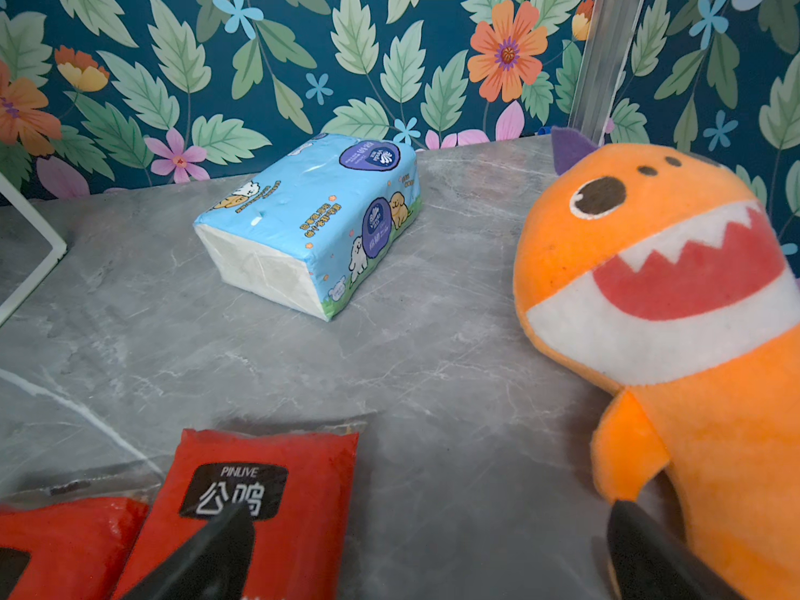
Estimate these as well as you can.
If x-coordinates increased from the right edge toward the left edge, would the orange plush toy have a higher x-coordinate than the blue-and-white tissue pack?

no

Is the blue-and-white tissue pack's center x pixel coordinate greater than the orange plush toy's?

no

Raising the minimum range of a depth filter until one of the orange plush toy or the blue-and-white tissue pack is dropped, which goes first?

the orange plush toy

